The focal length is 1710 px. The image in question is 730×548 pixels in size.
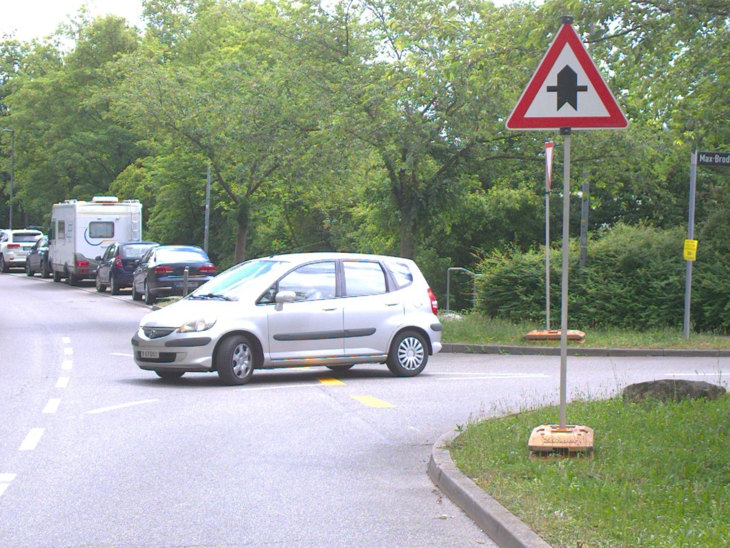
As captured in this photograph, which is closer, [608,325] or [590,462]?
[590,462]

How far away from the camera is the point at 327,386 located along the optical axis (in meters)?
19.6

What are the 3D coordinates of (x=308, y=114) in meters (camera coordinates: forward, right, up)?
(28.57, -0.94, 2.66)

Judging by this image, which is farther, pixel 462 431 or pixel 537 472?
pixel 462 431

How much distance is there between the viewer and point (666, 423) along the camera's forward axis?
13196mm

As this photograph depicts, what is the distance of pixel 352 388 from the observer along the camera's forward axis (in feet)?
63.2

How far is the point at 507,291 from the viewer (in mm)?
31225

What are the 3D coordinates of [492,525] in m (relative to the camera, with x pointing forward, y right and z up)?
(9.09, 0.68, -1.33)

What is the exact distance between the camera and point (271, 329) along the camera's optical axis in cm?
1963

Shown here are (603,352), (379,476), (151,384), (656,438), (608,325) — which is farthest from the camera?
(608,325)

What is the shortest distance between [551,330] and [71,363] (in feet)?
27.9

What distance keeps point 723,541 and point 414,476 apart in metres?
3.51

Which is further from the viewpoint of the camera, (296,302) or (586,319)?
(586,319)

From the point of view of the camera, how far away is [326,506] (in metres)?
10.2

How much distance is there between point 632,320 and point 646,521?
2085cm

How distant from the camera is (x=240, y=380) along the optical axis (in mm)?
20523

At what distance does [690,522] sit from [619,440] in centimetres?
345

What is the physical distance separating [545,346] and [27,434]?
11.9 metres

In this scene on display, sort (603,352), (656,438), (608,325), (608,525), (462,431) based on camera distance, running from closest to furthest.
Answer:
(608,525) → (656,438) → (462,431) → (603,352) → (608,325)

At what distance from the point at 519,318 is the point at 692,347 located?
688cm

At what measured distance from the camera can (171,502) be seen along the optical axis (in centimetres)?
1046

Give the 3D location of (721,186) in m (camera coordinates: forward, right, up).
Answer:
(30.82, 6.40, 1.56)

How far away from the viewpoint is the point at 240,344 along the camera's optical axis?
19427 mm
